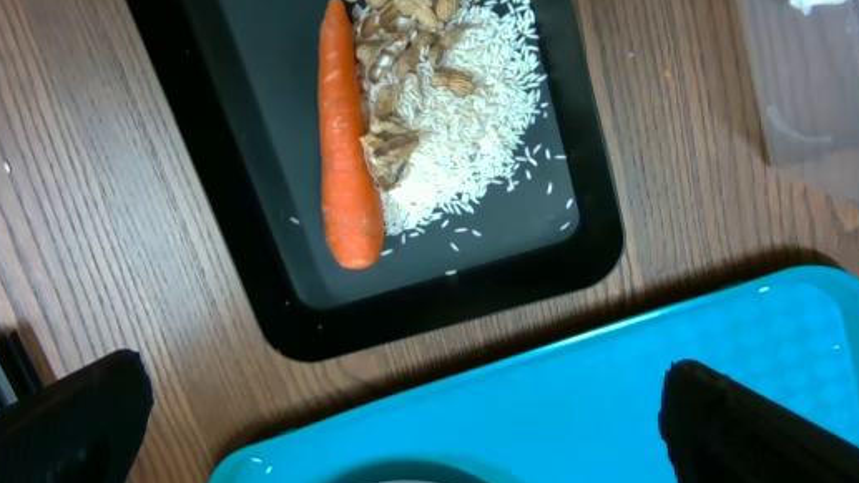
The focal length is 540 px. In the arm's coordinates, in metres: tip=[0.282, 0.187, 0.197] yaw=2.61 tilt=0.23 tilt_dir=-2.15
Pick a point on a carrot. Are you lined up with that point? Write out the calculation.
Carrot: at (351, 204)
Spot straight below the gripper: (403, 178)
Error right in the image ≈ -0.026 m
Error up in the image ≈ -0.013 m
Image right, in the arm's axes = (cos(yaw), sin(yaw)) = (cos(2.61), sin(2.61)) = (-0.862, 0.507)
Image up, in the arm's axes = (-sin(yaw), cos(yaw)) = (-0.507, -0.862)
Move = error right * image right + error up * image up = -0.026 * (-0.862, 0.507) + (-0.013) * (-0.507, -0.862) = (0.029, -0.002) m
New position = tip + move = (0.282, 0.187) + (0.029, -0.002) = (0.311, 0.185) m
Distance to move = sqrt(0.029^2 + (-0.002)^2) = 0.029 m
Lined up (within 0.02 m)? 0.029 >= 0.02, so no
